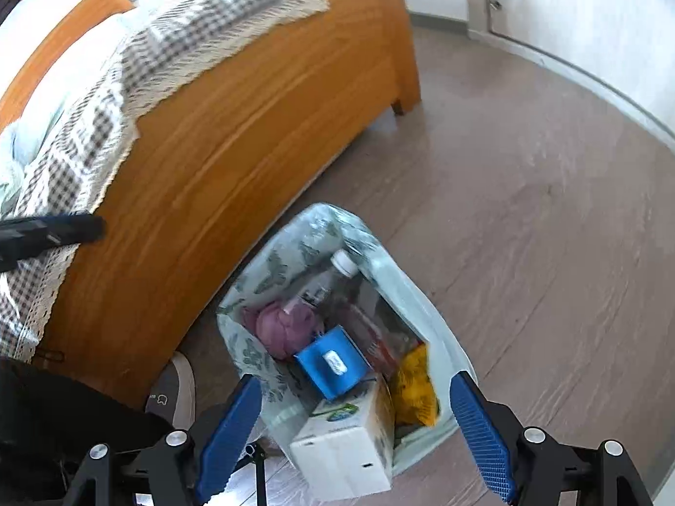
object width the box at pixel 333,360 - 6.0 centimetres
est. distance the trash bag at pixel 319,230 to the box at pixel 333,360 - 14.5 centimetres
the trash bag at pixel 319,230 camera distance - 33.3 centimetres
